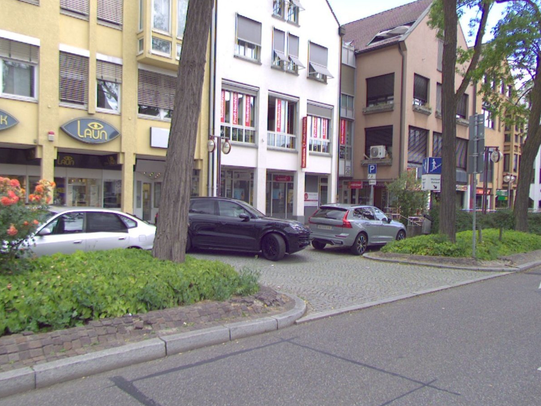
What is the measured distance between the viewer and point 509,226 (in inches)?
704

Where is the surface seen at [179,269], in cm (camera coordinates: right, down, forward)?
(-128, 89, 622)

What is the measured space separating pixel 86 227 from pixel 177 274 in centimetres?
378

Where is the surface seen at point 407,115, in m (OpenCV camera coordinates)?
(8.52, -5.30, 28.72)

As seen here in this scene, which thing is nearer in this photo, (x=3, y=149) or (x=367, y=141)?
(x=3, y=149)

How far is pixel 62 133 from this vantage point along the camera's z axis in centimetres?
1638

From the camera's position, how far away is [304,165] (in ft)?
83.8

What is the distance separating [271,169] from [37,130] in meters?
13.9

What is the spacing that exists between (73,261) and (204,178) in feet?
50.3

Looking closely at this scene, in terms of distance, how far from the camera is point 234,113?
22.4 meters

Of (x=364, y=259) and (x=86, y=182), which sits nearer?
(x=364, y=259)

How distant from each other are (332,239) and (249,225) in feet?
11.4

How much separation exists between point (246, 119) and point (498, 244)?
1317 centimetres

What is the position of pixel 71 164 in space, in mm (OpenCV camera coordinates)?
(-8611, -1620, 18906)

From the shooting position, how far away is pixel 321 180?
3114 centimetres

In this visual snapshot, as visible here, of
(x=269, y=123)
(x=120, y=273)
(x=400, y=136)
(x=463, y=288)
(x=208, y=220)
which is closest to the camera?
(x=120, y=273)

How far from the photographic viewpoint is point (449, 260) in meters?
12.2

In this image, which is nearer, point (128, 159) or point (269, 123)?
point (128, 159)

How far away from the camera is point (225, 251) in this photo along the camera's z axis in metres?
14.0

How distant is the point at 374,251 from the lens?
14529 mm

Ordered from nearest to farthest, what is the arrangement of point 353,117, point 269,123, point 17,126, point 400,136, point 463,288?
point 463,288, point 17,126, point 269,123, point 400,136, point 353,117

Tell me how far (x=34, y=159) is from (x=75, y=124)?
105 inches

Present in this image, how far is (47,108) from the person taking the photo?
15876 mm
